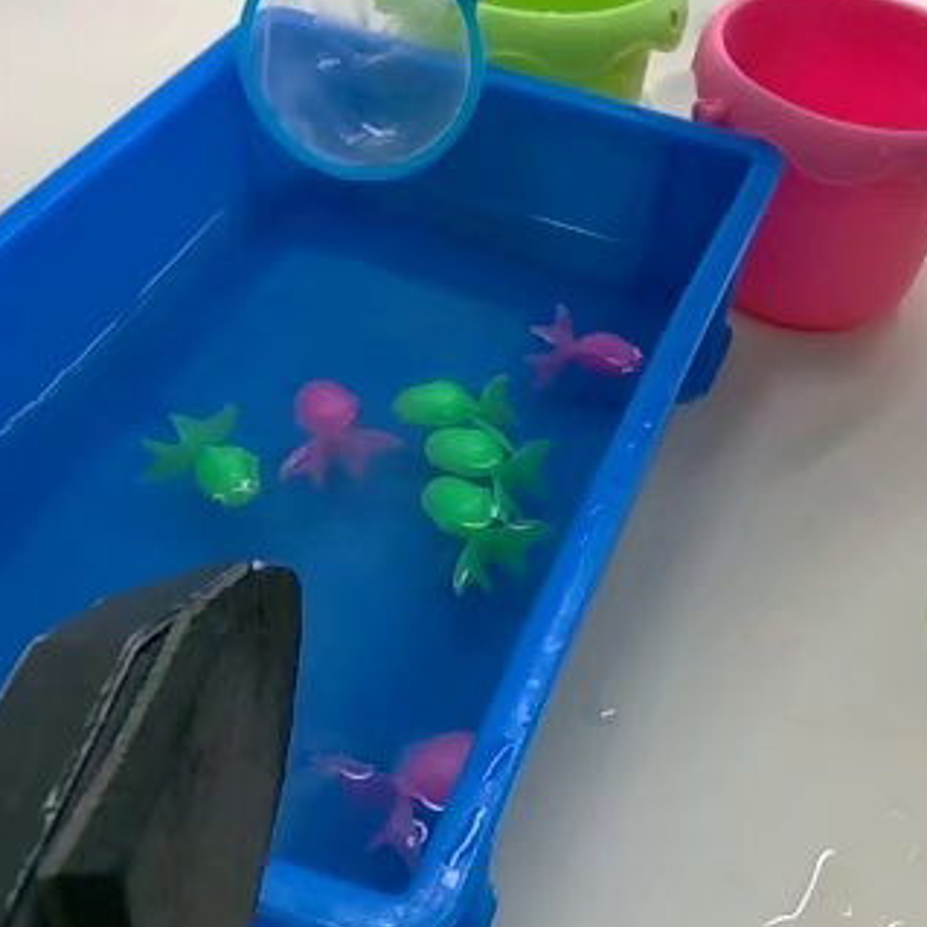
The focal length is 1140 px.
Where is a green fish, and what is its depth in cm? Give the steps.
Position in the image: (225, 469)
Edges: (146, 473), (251, 452)
Size in pixels = √((251 - 146)² + (473 - 452)²) = 107 px
Physical size ≈ 3.0 cm
Depth = focal length · physical size / size in pixels = 1140 · 3.0 / 107 = 32.0 cm
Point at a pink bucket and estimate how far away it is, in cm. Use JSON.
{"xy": [881, 103], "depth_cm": 44.3}
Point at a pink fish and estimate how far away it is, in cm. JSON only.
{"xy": [321, 408], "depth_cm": 33.8}
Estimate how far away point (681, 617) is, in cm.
32.9
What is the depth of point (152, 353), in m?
0.354
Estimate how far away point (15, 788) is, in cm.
6.0
